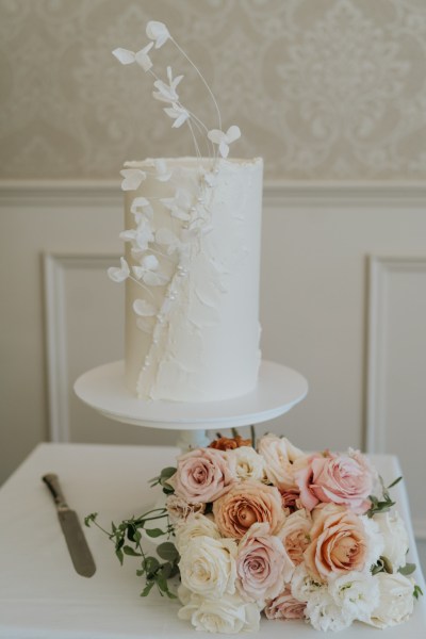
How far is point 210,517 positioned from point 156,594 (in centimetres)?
13

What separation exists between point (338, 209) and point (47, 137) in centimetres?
70

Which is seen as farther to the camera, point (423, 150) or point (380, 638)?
point (423, 150)

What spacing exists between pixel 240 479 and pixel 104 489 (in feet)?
1.39

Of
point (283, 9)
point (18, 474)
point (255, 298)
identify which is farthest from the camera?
point (283, 9)

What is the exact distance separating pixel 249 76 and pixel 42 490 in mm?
1041

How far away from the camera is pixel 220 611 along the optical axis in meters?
0.95

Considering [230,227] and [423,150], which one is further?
[423,150]

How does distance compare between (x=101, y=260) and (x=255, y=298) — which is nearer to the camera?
(x=255, y=298)

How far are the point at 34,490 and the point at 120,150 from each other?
0.90m

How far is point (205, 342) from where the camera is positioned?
3.70 feet

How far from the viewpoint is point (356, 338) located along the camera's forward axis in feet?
6.54

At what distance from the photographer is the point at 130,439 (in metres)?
2.11

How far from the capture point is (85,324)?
2066mm

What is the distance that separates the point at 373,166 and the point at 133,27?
0.63 m

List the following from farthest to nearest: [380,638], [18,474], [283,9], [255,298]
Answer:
[283,9] > [18,474] > [255,298] > [380,638]

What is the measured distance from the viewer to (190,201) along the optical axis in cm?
108

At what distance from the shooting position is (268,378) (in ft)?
4.17

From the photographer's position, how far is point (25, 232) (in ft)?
6.71

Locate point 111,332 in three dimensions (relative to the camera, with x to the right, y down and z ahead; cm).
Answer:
(-25, 3, 206)

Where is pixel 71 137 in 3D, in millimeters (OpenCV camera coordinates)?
(-332, -427, 1979)

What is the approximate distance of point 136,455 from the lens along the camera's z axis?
153 cm

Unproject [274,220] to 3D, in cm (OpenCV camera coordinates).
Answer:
(14, -23, 195)
